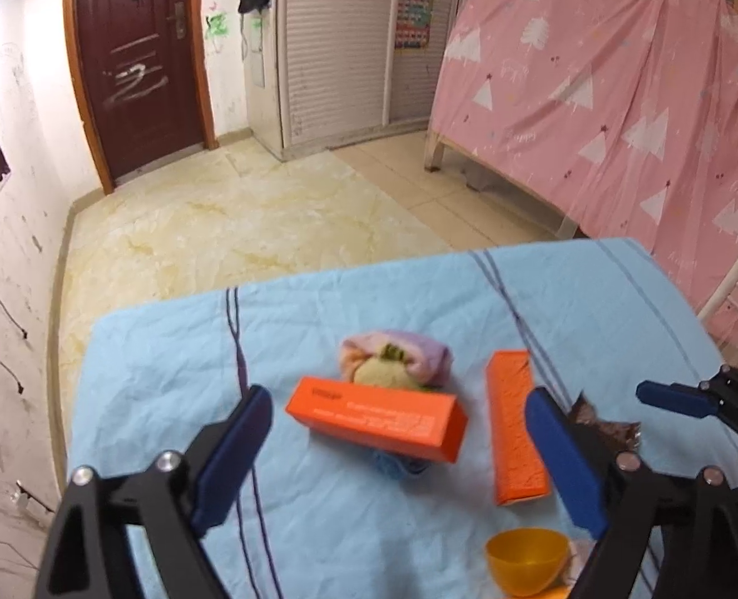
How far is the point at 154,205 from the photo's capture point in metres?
1.659

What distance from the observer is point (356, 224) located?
5.020 feet

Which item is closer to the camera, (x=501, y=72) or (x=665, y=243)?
(x=665, y=243)

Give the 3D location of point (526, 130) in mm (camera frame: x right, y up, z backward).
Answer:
(685, 762, -1277)

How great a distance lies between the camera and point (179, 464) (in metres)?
0.067

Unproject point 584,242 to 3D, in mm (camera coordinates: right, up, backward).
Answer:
(231, 63, -313)

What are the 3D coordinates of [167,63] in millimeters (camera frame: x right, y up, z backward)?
(-1332, 1499, -1511)

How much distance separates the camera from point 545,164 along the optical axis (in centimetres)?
126.9

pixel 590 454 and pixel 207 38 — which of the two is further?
pixel 207 38

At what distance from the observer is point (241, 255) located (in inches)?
54.65

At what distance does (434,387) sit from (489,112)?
161.5cm

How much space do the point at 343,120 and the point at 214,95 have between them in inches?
37.18

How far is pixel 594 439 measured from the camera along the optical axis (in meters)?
0.072

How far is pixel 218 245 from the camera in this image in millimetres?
1426

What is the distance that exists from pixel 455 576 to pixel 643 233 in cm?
139.7

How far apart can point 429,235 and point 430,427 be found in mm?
1432

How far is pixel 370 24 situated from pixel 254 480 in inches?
86.90

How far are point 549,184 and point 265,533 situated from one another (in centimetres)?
155.3

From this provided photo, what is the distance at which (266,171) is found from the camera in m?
1.852

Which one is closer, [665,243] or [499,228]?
[665,243]

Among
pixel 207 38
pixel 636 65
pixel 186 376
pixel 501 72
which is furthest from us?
pixel 207 38

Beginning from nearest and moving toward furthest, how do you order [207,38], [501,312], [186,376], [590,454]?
[590,454] < [186,376] < [501,312] < [207,38]

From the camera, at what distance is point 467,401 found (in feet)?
0.649
